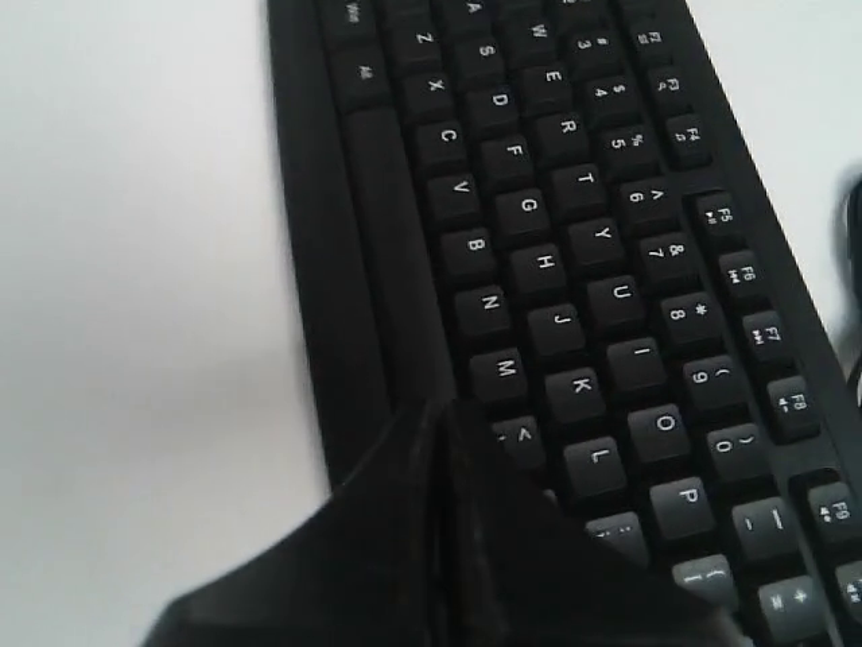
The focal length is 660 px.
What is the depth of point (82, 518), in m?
0.183
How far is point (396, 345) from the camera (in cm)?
18.7
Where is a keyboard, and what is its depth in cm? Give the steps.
Position in the image: (536, 235)
Opposite edges: (303, 322), (819, 322)
Apparent size = 819 - 303 = 516 px
Real size: about 14.9 cm
Distance from the camera = focal length * real size / apparent size = 660 * 14.9 / 516 = 19.1 cm
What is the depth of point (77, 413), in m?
0.191
